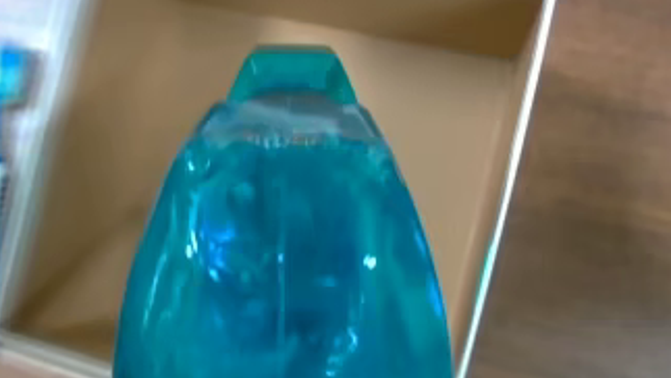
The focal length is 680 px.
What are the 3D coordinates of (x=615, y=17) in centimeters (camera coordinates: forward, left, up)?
(34.2, -13.7, 8.4)

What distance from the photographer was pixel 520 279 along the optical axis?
334 millimetres

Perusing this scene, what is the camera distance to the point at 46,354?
11.29 inches

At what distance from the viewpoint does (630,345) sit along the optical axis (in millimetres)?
323

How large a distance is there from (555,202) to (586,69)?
0.222 ft

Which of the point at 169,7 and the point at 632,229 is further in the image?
the point at 169,7

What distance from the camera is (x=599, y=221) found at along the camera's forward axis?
332 millimetres

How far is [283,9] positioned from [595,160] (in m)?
0.172

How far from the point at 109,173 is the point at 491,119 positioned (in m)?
0.192

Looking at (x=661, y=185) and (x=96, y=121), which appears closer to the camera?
(x=96, y=121)

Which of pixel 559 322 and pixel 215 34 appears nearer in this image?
pixel 559 322

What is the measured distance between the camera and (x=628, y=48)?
34.0cm

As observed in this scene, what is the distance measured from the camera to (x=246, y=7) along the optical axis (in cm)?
35.5

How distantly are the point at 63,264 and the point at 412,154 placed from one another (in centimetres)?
17.7

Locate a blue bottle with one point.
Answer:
[277, 312]

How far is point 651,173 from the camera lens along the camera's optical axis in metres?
0.331

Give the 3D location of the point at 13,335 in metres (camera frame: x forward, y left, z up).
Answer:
(0.274, 0.136, -0.062)

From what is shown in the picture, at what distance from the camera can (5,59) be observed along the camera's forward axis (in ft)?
1.235
